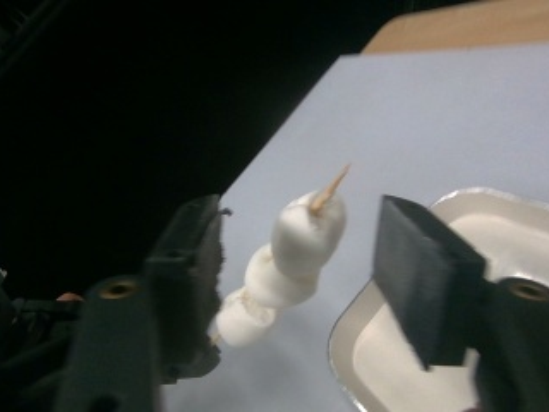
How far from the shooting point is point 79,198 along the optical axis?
964 mm

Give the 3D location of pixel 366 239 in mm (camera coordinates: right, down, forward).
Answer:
(73, 27, 302)

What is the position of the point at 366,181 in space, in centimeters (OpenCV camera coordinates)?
(8.3, -2.3, 34.3)

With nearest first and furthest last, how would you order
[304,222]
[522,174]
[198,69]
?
[304,222] → [522,174] → [198,69]

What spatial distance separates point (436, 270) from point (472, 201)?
0.20 m

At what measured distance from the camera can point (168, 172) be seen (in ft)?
3.33

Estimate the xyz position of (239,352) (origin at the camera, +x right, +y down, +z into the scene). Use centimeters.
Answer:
(-3.0, 12.5, 31.6)

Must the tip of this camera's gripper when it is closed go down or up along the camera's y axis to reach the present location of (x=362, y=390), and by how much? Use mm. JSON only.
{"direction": "down", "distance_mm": 103}

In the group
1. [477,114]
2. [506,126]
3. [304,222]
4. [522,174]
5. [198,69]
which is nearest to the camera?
[304,222]

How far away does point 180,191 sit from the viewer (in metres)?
1.04

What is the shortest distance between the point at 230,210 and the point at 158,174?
1.997 feet

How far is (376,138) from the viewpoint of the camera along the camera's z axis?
37.1cm

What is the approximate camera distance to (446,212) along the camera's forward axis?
25.4cm

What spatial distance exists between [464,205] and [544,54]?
0.16m

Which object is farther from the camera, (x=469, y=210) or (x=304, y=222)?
(x=469, y=210)

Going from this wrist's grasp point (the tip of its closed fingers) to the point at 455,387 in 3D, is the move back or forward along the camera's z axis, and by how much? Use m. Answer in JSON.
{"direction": "forward", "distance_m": 0.086}

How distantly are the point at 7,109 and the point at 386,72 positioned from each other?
87.7 cm

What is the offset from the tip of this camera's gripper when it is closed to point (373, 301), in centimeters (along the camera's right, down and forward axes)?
(6.1, 5.7, 13.9)

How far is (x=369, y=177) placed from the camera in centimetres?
34.3

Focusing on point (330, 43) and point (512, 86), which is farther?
point (330, 43)

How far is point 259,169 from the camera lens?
0.49 meters

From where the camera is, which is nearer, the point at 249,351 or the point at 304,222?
the point at 304,222

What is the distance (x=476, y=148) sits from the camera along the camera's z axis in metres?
0.29

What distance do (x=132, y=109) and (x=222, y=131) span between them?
0.24 metres

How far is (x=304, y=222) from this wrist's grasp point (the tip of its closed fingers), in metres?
0.007

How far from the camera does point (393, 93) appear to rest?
0.40 metres

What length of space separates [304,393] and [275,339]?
0.175ft
